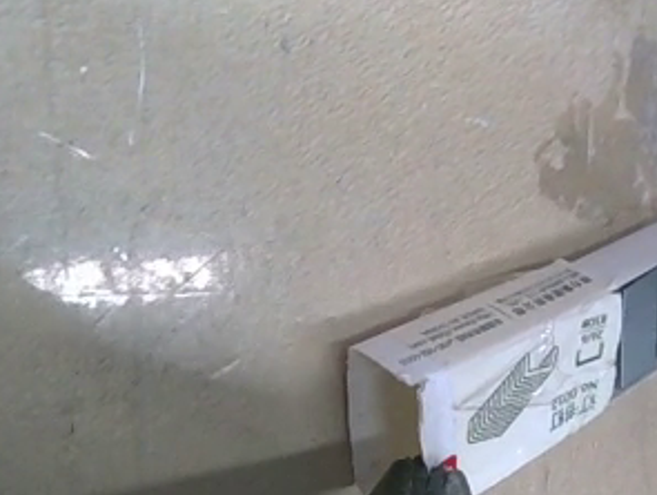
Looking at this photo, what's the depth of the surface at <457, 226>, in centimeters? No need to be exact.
16cm
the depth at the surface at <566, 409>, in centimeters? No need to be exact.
16cm
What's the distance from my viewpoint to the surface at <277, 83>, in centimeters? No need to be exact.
13cm
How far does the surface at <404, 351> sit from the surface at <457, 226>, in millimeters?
29mm
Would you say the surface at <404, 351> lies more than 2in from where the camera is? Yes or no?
Yes
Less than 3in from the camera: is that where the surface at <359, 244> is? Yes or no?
No
